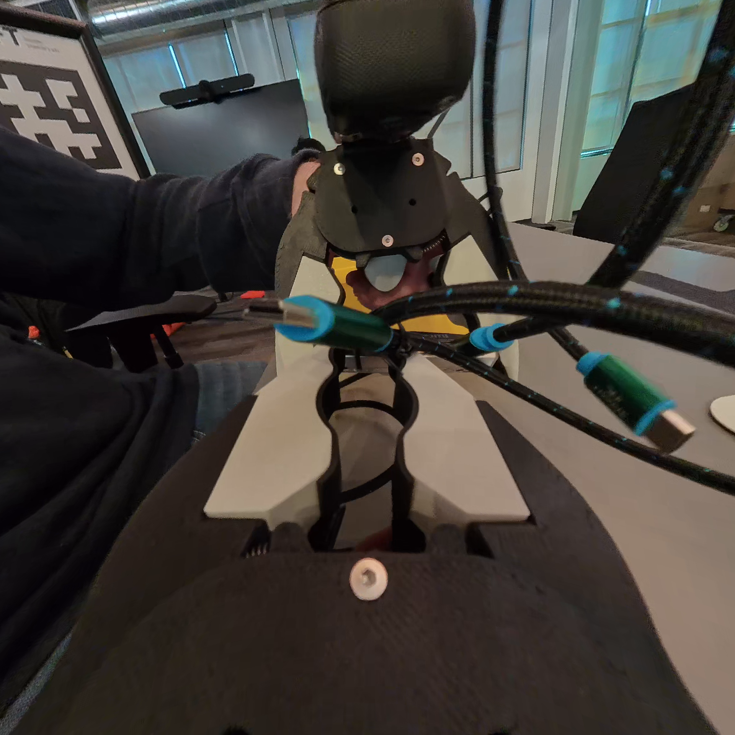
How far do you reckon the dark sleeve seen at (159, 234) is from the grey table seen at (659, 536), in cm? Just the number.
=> 45.8
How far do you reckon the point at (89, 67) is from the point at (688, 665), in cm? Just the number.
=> 104.0
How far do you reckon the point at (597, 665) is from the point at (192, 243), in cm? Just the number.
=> 37.1
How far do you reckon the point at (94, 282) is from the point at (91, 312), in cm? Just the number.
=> 52.1
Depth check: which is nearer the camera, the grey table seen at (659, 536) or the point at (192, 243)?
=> grey table seen at (659, 536)
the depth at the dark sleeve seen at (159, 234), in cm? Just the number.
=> 31.0
